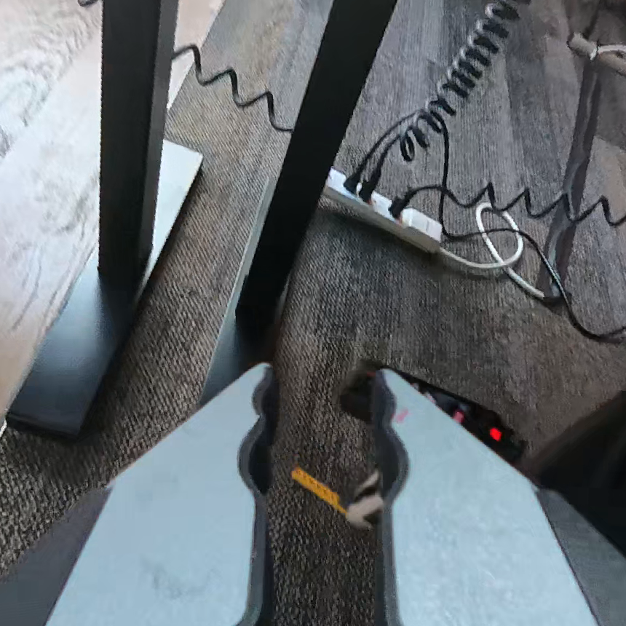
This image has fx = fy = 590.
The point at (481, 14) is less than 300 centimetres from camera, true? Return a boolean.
true
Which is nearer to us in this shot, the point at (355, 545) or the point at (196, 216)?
the point at (355, 545)
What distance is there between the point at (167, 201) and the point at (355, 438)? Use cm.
45.5 centimetres
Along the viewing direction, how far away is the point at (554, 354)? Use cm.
104.3 centimetres
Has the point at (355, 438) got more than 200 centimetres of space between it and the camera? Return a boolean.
false
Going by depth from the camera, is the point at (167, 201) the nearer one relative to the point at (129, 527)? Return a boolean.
false
